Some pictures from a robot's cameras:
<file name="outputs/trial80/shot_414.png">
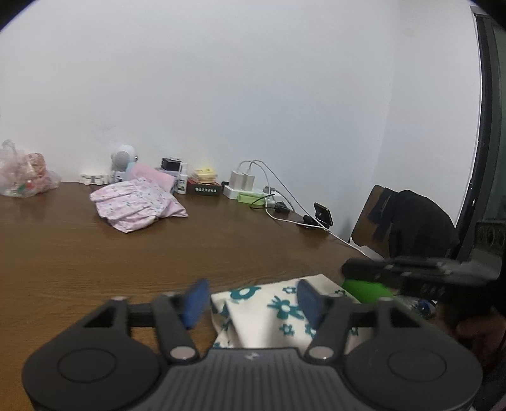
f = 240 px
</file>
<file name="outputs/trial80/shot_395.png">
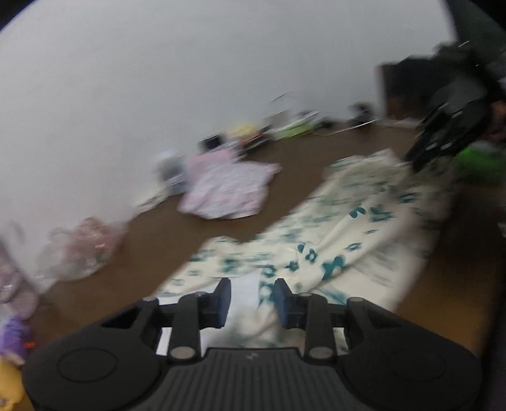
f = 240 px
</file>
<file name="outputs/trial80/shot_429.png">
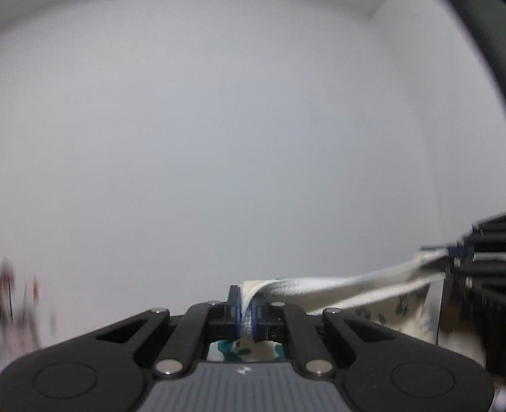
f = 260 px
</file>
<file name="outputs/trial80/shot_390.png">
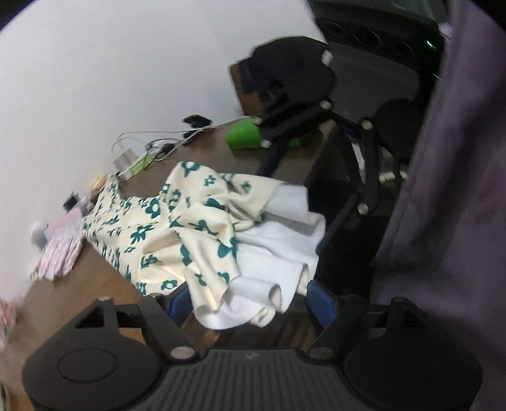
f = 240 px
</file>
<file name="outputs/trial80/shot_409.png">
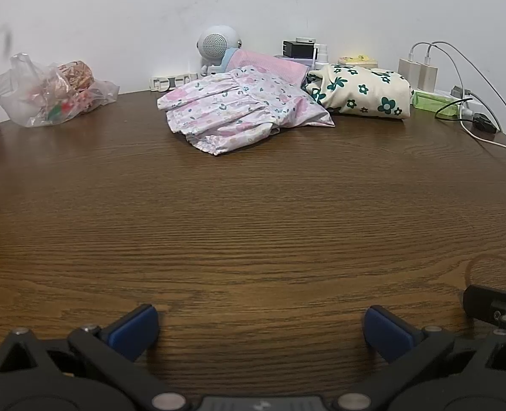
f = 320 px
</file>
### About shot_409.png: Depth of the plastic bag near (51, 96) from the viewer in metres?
roughly 0.462 metres

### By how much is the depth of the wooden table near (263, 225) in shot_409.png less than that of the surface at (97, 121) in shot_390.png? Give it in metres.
0.445 metres

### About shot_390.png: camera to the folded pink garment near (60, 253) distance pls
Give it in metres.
roughly 0.381 metres

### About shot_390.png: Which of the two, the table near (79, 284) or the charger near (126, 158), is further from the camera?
the charger

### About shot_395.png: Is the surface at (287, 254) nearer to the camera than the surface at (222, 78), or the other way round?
the surface at (287, 254)

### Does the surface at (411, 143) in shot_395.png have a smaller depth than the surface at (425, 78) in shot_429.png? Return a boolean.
true

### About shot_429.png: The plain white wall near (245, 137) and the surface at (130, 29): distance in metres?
roughly 0.806 metres

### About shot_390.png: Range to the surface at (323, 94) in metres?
roughly 0.149 metres

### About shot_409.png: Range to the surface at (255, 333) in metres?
roughly 0.146 metres

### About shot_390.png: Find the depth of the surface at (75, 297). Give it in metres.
roughly 0.265 metres

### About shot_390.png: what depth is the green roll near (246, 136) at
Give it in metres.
roughly 0.349 metres

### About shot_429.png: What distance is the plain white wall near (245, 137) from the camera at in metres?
roughly 0.916 metres

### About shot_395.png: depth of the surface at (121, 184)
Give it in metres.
roughly 0.620 metres

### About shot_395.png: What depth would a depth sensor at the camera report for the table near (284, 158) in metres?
roughly 0.603 metres

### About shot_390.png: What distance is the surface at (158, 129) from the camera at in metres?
roughly 0.870 metres

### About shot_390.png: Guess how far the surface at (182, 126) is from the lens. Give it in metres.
roughly 0.954 metres

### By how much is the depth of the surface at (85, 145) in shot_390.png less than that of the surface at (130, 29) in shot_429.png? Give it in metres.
0.252 metres

